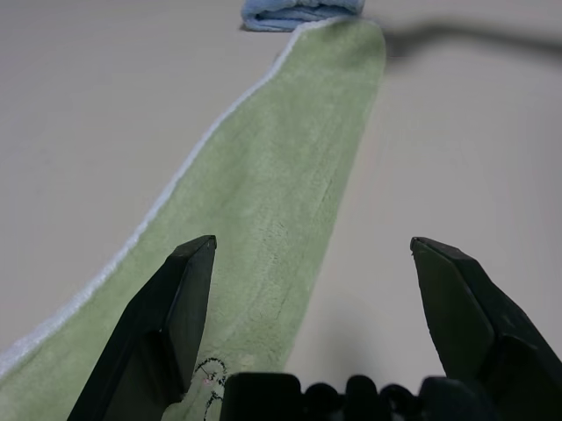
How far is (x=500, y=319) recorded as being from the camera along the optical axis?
76mm

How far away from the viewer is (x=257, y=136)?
0.904 feet

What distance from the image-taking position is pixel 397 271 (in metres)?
0.224

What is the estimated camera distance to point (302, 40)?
0.375m

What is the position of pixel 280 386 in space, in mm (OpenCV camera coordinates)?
(0, 31, 63)

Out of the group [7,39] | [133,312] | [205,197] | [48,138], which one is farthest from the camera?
[7,39]

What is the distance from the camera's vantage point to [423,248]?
11.5 centimetres

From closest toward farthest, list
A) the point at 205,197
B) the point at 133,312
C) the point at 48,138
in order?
the point at 133,312 → the point at 205,197 → the point at 48,138

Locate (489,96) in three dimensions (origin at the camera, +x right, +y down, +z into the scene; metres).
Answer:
(0.212, -0.123, 0.353)

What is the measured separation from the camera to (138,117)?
0.353 m

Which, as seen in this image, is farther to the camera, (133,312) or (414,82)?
(414,82)

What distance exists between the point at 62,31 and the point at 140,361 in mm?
616

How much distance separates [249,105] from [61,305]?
202mm

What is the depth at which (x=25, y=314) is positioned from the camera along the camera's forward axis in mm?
215

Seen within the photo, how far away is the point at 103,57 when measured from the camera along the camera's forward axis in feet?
1.467

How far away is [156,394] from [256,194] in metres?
0.175

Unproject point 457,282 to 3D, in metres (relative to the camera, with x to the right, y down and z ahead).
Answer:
(0.046, 0.018, 0.092)

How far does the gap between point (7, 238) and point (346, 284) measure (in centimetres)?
24.9

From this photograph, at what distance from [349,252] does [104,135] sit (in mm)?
262

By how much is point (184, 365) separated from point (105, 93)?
39.1 cm

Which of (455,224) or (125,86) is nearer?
(455,224)

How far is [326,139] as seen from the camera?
11.48 inches

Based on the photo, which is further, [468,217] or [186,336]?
[468,217]
